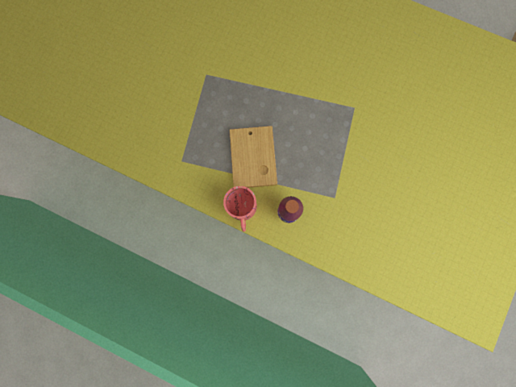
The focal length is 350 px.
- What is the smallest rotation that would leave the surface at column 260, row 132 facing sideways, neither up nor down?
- 90°.
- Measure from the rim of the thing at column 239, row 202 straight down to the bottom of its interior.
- 87 mm.
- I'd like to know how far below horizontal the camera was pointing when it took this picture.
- 81°.
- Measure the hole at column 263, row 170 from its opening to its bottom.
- 10 mm.
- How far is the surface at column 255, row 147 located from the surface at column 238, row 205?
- 162 mm.
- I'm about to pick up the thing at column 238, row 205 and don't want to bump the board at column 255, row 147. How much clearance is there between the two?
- 10 mm.
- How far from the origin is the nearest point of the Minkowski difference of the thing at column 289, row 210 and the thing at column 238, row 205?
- 55 mm.
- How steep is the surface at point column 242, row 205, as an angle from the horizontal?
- 0°.
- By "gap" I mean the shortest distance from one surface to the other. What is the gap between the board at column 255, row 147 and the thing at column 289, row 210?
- 49 mm.
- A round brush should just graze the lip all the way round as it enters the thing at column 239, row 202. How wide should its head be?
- 71 mm.
